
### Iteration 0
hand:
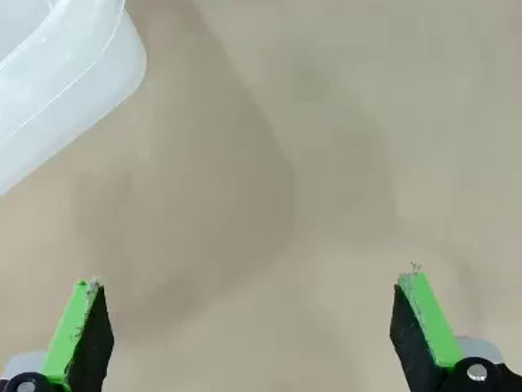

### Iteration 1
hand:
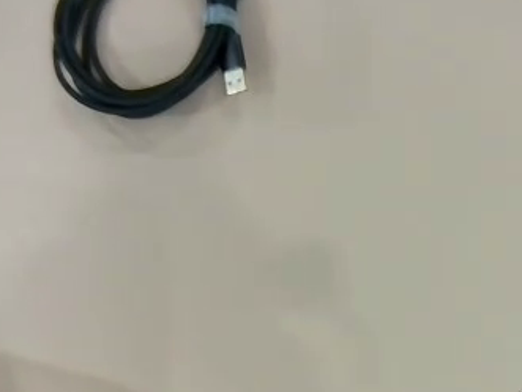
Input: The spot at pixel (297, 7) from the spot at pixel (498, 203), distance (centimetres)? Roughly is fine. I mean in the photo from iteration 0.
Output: 14 cm
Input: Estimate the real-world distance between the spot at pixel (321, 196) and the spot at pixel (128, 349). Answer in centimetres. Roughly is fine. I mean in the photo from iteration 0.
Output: 13 cm
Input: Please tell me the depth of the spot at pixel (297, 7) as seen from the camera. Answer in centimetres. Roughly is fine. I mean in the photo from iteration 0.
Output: 25 cm
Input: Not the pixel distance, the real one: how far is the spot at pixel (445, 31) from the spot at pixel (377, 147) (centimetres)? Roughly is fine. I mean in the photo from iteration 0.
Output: 7 cm
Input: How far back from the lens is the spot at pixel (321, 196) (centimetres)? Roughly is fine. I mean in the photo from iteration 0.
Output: 24 cm
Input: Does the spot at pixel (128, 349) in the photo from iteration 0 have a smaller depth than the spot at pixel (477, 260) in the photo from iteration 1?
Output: yep
